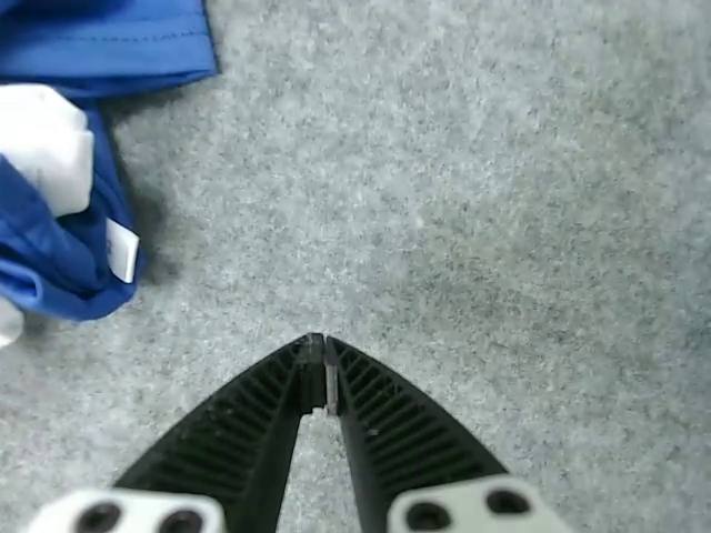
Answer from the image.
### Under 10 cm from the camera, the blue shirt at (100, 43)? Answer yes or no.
no

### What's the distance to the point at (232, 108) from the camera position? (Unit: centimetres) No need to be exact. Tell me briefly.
The depth is 16 cm.

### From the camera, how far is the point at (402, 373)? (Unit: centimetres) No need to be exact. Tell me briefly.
17 cm or so.

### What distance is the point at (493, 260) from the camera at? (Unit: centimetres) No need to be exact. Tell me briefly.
It's roughly 16 cm from the lens.

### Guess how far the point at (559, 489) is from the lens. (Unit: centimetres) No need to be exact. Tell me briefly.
Depth: 17 cm.

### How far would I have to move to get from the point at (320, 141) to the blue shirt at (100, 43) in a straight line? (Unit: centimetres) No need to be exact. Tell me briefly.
Just about 7 cm.

